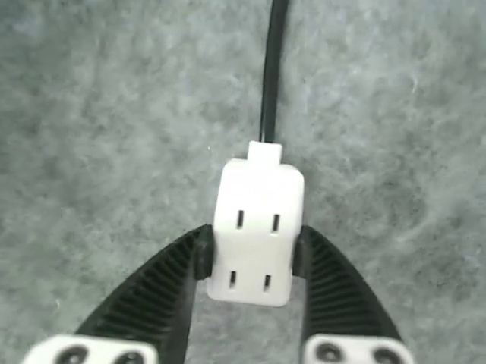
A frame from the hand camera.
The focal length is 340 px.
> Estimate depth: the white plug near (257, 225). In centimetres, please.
about 11.7 cm
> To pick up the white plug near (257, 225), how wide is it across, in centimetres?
about 3.0 cm
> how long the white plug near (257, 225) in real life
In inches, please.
about 2.2 in
